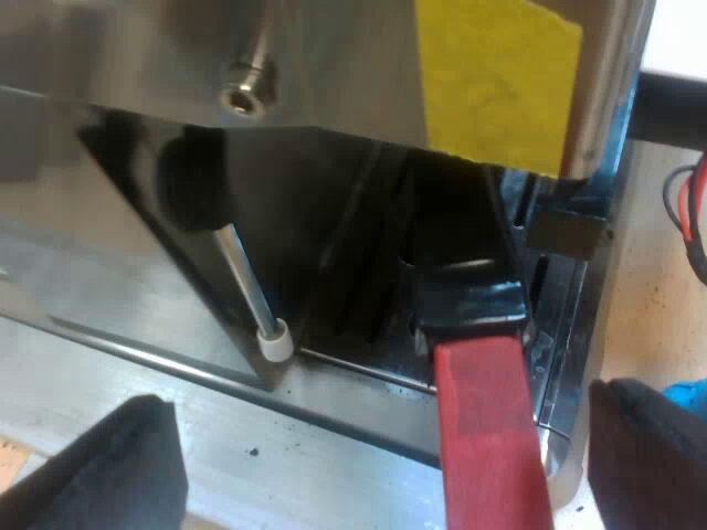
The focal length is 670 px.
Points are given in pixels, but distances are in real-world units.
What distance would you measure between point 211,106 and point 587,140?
0.245 ft

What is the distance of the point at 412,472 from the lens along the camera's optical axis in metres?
0.271

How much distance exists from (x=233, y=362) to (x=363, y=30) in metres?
0.191

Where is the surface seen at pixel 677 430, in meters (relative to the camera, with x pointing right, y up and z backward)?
(0.041, -0.019, -0.087)

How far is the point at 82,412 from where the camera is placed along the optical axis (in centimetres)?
29.6

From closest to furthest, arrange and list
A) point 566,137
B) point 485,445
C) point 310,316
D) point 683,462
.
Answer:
point 683,462 → point 566,137 → point 485,445 → point 310,316

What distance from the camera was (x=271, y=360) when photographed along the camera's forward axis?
26.6 cm

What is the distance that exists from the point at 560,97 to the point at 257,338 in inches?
6.98

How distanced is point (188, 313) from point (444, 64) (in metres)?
0.173

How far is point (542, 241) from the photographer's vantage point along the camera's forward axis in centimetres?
19.3

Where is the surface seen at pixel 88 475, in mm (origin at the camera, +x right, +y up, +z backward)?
(-33, -23, -82)

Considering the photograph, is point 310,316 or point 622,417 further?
point 310,316

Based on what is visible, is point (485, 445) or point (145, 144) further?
point (145, 144)

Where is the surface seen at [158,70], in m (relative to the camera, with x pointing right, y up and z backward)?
(-0.041, 0.043, -0.136)

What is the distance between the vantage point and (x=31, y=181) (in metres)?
0.209

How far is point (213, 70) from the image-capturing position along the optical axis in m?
0.131

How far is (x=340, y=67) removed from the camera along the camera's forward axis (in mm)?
120

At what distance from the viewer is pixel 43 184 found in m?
0.208

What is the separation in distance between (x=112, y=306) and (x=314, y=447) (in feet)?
0.338

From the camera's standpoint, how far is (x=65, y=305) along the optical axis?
30.5 cm

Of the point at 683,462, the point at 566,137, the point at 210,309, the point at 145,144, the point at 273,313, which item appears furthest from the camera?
the point at 273,313

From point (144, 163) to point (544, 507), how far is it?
0.431 ft

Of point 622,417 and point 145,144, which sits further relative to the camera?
point 145,144
